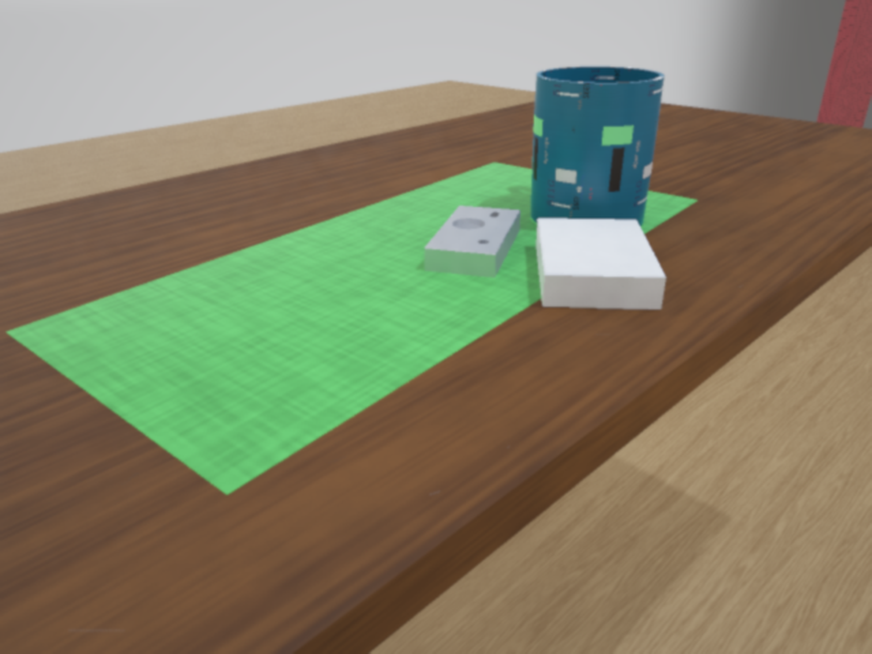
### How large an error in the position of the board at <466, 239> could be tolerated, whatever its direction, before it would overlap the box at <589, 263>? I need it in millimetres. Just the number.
17

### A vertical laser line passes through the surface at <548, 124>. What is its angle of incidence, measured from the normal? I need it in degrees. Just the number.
90

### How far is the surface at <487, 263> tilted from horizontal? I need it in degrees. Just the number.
90

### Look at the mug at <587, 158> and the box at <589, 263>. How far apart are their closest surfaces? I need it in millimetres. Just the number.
22

